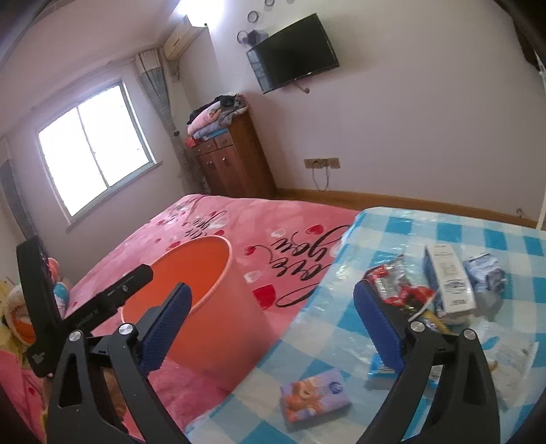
The offset in depth of the checked table near (443, 239) relative to the surface at (128, 275) is 15.2cm.
The surface at (203, 382) and the checked table near (443, 239) are 56.1cm apart.
The distance separating the surface at (405, 166) and the surface at (128, 275) is roughly 152.3cm.
